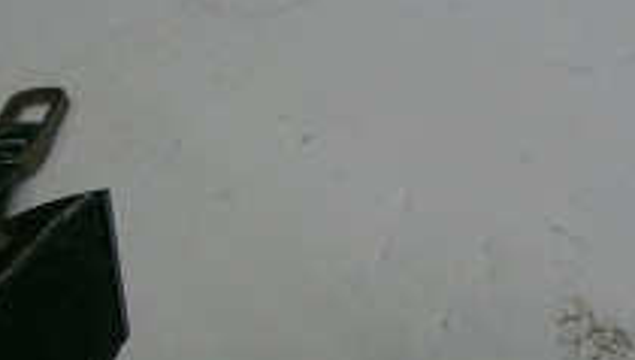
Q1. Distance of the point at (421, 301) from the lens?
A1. It's 172 millimeters away.

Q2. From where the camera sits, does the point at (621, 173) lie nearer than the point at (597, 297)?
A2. no

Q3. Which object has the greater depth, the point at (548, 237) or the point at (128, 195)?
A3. The point at (128, 195), by depth.

